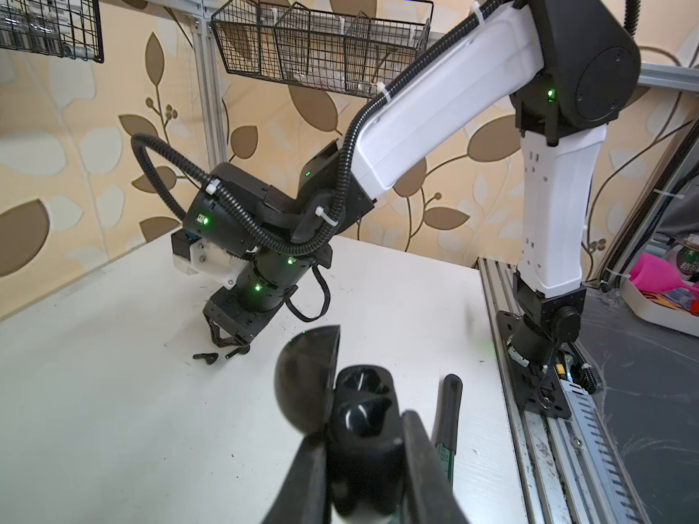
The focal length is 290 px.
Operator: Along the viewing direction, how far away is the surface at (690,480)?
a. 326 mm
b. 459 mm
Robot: a. 326 mm
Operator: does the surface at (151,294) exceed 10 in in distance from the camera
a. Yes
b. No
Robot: a. Yes
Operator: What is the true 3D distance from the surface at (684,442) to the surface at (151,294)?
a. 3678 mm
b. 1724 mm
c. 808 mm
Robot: c. 808 mm
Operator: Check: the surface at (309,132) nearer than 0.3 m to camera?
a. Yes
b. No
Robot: b. No
